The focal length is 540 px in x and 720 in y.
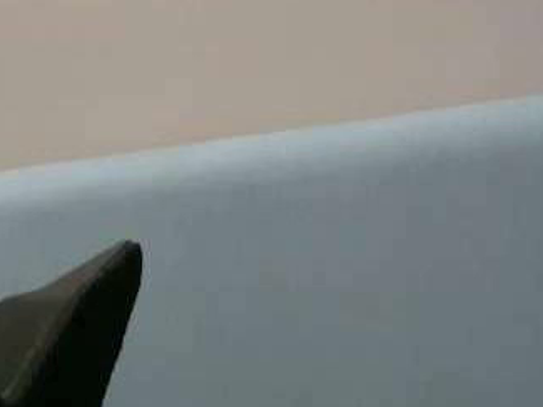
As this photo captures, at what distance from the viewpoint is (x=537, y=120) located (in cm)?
65.3

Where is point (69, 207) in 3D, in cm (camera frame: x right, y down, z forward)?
(-32.8, 0.7, 91.1)

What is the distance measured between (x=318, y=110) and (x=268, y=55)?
0.316ft

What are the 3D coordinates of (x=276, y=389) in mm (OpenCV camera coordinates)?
(9, 216, 823)

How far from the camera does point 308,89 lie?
79.8 centimetres

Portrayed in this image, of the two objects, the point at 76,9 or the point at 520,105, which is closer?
the point at 520,105

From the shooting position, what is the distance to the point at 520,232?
0.676 m

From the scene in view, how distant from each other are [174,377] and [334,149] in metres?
0.392

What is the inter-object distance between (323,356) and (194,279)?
0.223 meters

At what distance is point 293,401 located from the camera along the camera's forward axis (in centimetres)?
81.7

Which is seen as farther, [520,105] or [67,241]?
[67,241]

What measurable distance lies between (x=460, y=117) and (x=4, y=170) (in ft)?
2.671

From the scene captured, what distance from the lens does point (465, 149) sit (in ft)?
2.262

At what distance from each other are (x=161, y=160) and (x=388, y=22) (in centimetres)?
37.1

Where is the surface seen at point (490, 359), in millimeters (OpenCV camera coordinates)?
(297, 158, 701)

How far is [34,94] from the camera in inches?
38.48

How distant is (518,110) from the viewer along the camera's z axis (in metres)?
0.664

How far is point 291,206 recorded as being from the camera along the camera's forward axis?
78.7 centimetres

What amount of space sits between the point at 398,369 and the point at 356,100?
0.293m

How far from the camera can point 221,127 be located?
0.856 meters
